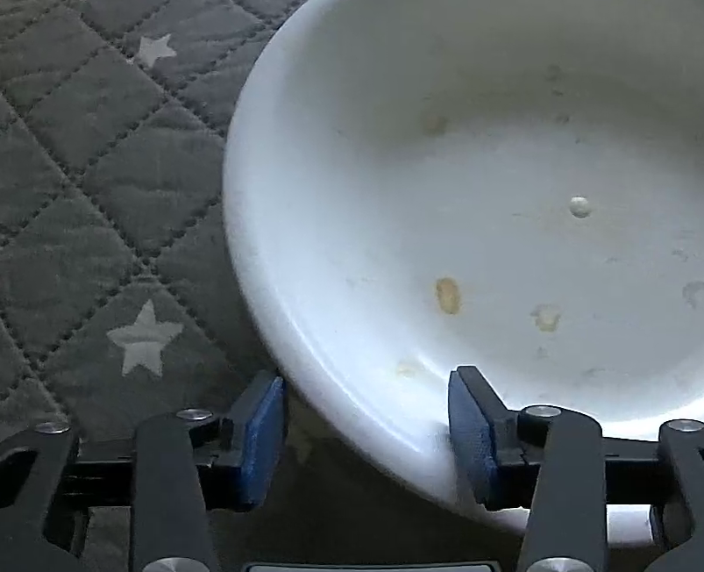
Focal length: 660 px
1. Is pixel (x=216, y=207) farther from the camera than pixel (x=531, y=475), or is it the other way around?
1) pixel (x=531, y=475)
2) pixel (x=216, y=207)
2
2. What distance is pixel (x=566, y=296) from the camera at?
1) 5.1 centimeters
2) 20.0 centimeters
3) 39.4 centimeters
4) 10.1 centimeters
2
3. How far is pixel (x=465, y=128) from where the picture was taken?
1) 22.4 centimeters
2) 12.9 centimeters
1
